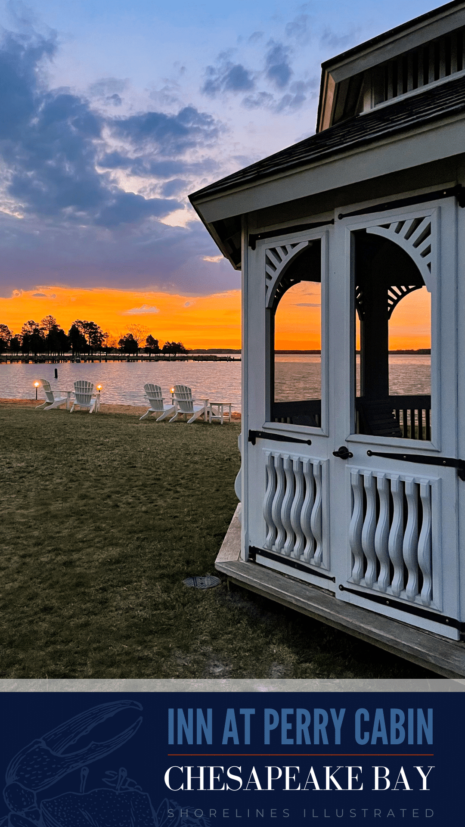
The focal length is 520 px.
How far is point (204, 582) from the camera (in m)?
4.621
